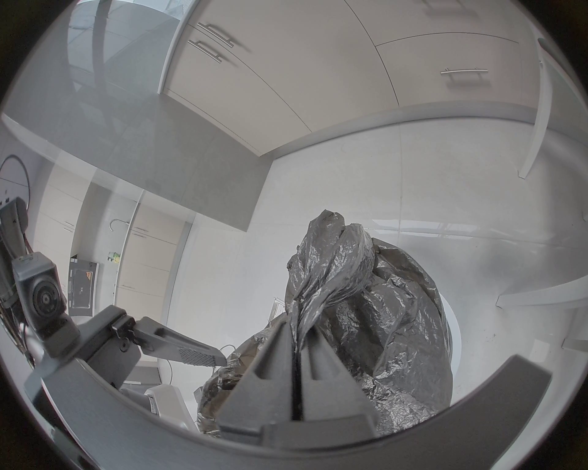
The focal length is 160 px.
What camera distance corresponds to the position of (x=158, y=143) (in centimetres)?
51.4

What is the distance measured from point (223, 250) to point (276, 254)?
0.554m

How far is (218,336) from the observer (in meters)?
0.800

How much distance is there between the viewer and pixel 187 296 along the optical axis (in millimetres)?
1327

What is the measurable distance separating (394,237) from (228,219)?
77.5cm

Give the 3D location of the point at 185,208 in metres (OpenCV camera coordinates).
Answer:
(-0.524, -0.128, 0.679)

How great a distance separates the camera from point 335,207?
0.574 meters

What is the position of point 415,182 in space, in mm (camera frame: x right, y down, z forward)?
(377, -160, 400)

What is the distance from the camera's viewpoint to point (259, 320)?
2.087 ft

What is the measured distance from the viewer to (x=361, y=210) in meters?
0.501

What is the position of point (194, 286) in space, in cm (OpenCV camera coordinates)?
(-89.3, 46.9, 125.9)

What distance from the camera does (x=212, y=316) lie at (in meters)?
0.911

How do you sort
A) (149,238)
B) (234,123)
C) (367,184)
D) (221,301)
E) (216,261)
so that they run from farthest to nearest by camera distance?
1. (149,238)
2. (216,261)
3. (221,301)
4. (234,123)
5. (367,184)

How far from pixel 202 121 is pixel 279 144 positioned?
16.97 inches

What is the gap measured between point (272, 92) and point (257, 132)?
0.873 feet

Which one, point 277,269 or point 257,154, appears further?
point 257,154

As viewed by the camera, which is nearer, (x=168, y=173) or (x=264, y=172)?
(x=168, y=173)

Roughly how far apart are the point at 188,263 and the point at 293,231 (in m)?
1.521

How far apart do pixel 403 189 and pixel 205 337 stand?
1.378 meters

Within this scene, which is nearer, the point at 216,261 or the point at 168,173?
the point at 168,173

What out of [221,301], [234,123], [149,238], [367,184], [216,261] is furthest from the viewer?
[149,238]

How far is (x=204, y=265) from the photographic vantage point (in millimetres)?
1224

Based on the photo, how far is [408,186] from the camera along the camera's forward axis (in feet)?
1.359
